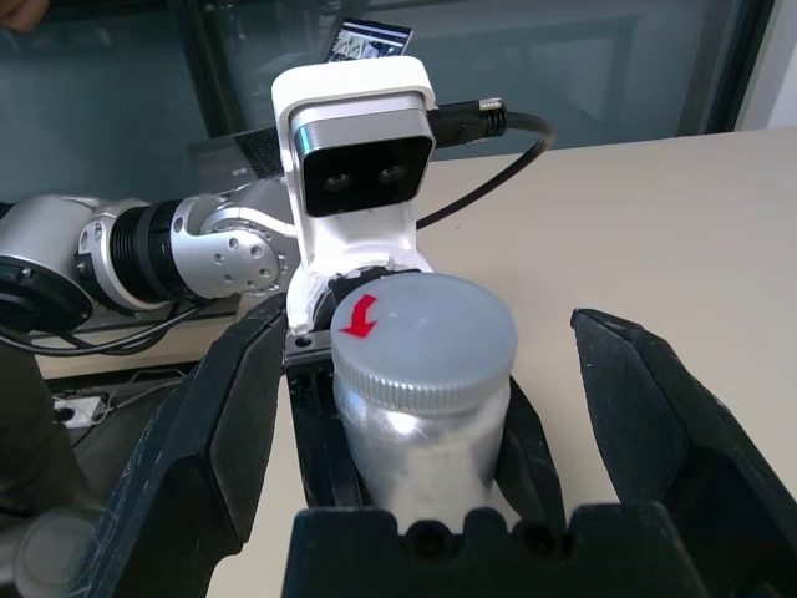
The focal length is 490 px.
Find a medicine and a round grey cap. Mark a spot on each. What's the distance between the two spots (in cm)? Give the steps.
Medicine: at (414, 391), depth ≈ 12.4 cm
Round grey cap: at (455, 339), depth ≈ 13.5 cm
Gap across the image ≈ 1.7 cm
Depth gap = 13.5 - 12.4 = 1.1 cm
Straight-line distance = √(gap across the image² + depth gap²) = √(1.7² + 1.1²) = 2.0 cm
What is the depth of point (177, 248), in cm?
26.8
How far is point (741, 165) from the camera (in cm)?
66.9
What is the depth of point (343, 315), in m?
0.15
